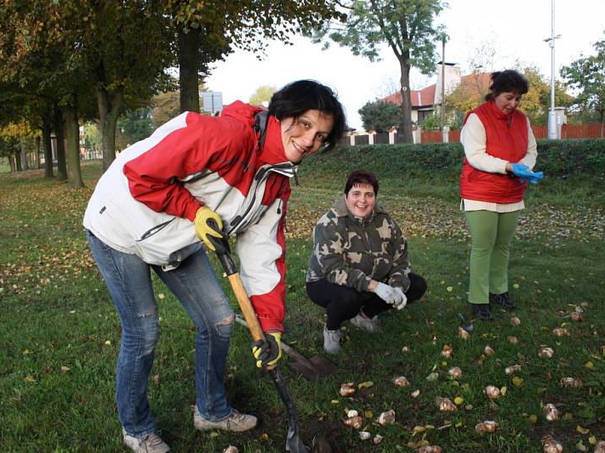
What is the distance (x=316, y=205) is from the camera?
49.3 ft

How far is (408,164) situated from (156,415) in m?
16.8

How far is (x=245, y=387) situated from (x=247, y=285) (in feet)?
4.03

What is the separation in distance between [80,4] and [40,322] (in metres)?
7.84

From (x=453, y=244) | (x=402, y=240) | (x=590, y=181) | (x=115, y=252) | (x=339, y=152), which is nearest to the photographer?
(x=115, y=252)

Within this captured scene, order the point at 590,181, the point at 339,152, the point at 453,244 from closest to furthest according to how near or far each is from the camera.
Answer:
the point at 453,244 < the point at 590,181 < the point at 339,152

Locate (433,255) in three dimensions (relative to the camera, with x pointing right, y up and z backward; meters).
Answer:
(1.90, -0.42, -7.91)

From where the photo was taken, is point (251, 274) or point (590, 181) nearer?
point (251, 274)

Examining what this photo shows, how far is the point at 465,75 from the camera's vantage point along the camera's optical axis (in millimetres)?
39237

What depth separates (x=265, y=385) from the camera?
384 cm

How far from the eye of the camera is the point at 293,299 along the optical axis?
228 inches

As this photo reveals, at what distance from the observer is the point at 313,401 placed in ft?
11.9

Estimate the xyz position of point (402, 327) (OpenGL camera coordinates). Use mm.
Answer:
(869, -883, -4773)

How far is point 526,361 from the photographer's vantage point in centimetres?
397

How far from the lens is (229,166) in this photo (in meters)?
2.52

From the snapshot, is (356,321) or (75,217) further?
(75,217)

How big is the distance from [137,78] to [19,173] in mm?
28449

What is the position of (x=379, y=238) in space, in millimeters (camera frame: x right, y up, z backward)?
(631, -97, -4460)

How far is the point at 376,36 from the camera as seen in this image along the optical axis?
88.0ft

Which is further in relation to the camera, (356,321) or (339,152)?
(339,152)

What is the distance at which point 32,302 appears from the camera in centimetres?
628

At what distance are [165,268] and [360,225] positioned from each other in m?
2.04

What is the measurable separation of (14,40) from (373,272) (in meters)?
12.4
